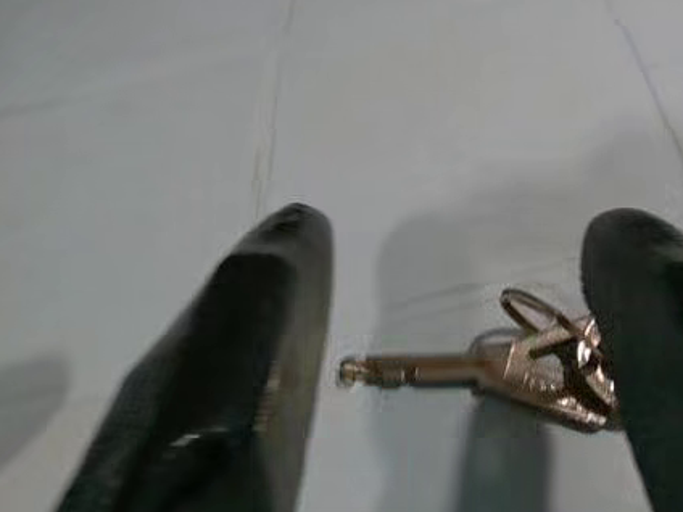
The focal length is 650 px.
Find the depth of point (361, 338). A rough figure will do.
14 cm.

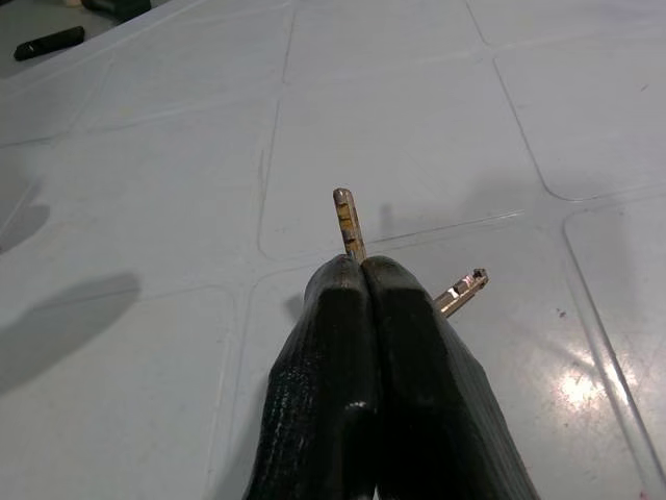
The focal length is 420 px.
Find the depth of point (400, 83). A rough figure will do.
21 cm.

